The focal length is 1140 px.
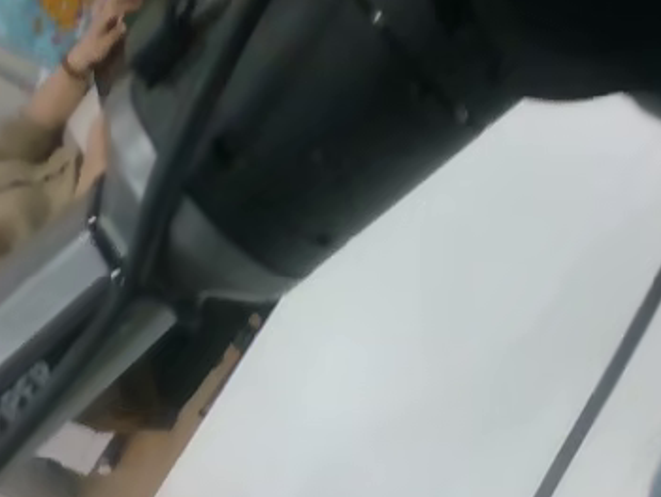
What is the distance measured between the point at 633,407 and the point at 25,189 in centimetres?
169.7

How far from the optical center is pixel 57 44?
2.54 m

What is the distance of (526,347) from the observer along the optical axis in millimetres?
561

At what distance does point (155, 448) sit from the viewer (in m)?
2.82

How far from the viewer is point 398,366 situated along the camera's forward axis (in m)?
0.64

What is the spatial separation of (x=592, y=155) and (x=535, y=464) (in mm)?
168

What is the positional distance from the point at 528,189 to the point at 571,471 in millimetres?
179

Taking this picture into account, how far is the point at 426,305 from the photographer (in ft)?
2.13

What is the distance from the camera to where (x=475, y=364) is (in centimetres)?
58.7

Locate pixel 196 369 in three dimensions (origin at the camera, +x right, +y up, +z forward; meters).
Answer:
(-0.235, -0.213, 2.000)

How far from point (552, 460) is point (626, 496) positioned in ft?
0.16

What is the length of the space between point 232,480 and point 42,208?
1.35 m

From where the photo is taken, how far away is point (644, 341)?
0.50 meters

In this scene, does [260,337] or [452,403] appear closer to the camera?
[452,403]

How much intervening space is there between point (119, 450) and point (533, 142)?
100.63 inches

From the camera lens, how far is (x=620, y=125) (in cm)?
58.2

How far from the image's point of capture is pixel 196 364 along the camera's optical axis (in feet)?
6.54

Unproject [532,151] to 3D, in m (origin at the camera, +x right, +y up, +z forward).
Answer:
(0.111, 0.053, 0.633)

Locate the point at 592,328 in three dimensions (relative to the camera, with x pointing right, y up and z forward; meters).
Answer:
(0.121, -0.037, 0.528)
